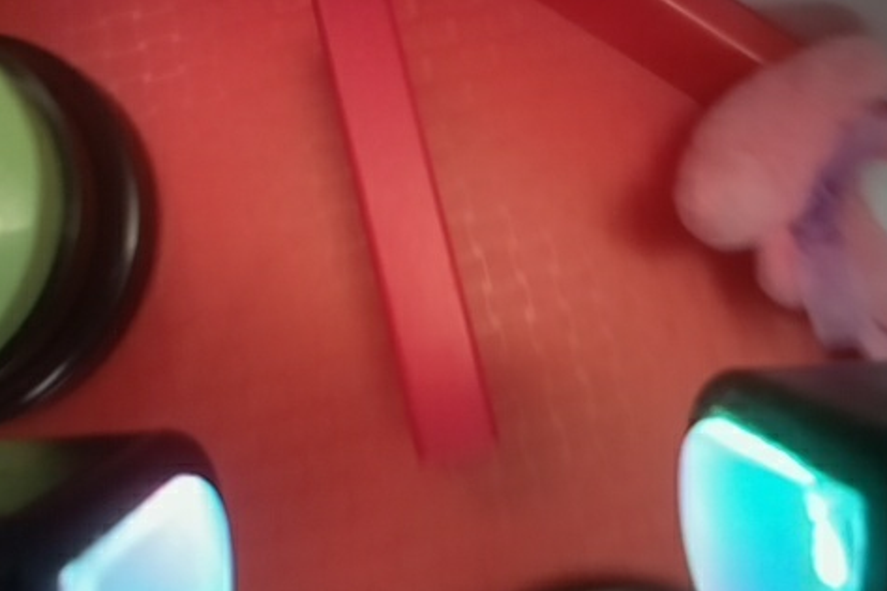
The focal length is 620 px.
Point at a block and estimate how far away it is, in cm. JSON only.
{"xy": [402, 222], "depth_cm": 11.1}
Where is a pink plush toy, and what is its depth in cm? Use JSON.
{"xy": [824, 192], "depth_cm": 12.5}
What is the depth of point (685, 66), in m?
0.14
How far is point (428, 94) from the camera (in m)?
0.14
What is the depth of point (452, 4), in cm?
14.7
